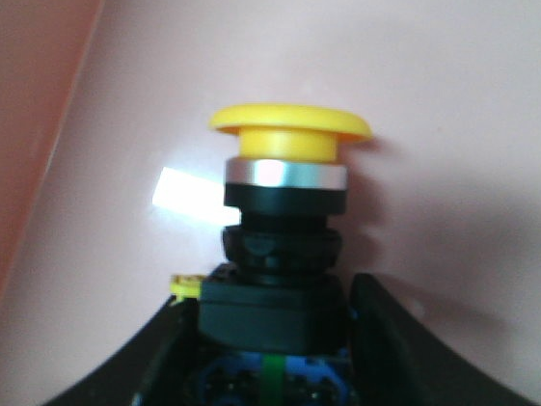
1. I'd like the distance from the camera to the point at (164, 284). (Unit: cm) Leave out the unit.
14
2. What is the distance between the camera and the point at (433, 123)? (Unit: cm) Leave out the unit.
13
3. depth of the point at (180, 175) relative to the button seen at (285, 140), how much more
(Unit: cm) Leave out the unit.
4
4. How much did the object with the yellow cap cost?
Can't tell from the photo
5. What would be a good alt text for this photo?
A yellow-topped push button with a black body at the gripper, against a pale surface.
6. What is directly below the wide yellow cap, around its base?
A silver metal ring
